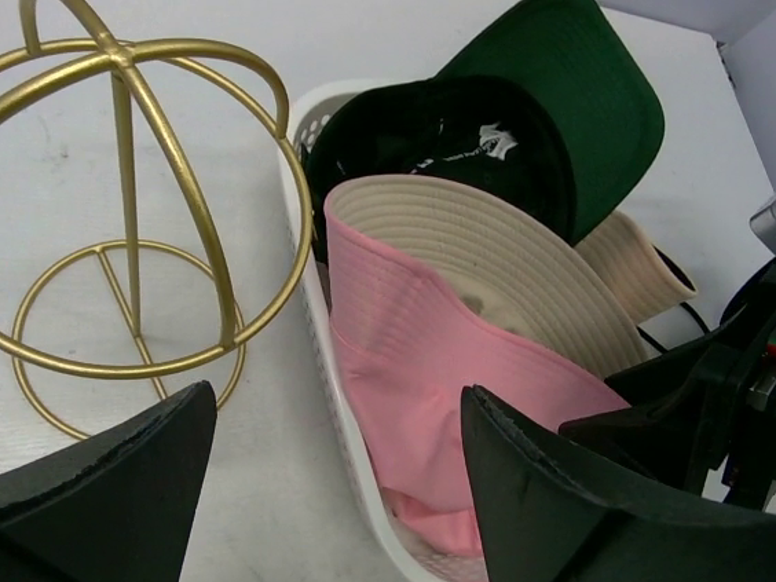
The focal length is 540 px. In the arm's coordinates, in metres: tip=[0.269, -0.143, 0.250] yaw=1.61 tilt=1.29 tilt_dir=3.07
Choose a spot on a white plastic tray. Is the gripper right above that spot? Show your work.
White plastic tray: pixel (453, 579)
Spot straight below the gripper: (224, 479)
Error right in the picture ~ 0.125 m
Error up in the picture ~ -0.057 m
Picture right, in the arm's axes = (cos(yaw), sin(yaw)) = (cos(1.61), sin(1.61)) = (-0.039, 0.999)
Picture up, in the arm's axes = (-sin(yaw), cos(yaw)) = (-0.999, -0.039)
Move = error right * picture right + error up * picture up = 0.125 * (-0.039, 0.999) + (-0.057) * (-0.999, -0.039) = (0.052, 0.127) m
New position = tip + move = (0.269, -0.143) + (0.052, 0.127) = (0.321, -0.016) m
Distance to move = sqrt(0.052**2 + 0.127**2) = 0.137 m
Lined up (within 0.02 m)? 0.137 >= 0.02, so no
